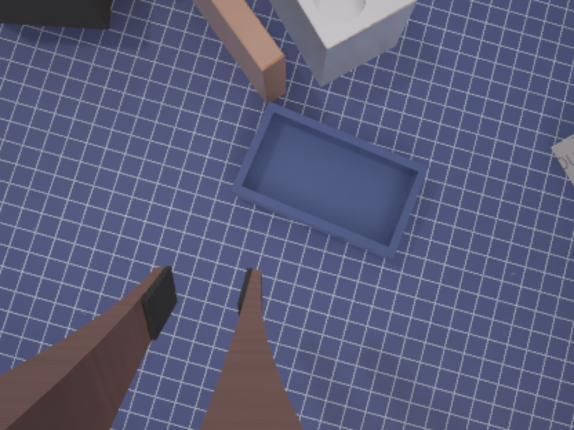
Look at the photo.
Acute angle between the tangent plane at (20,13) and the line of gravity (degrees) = 0
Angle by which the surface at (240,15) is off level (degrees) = 0
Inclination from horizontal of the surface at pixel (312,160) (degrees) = 0
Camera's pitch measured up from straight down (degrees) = 9
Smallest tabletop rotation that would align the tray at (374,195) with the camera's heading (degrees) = 64
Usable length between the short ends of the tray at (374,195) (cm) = 8
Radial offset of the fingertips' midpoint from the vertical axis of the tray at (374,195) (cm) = 7
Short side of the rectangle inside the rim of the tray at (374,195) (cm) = 4
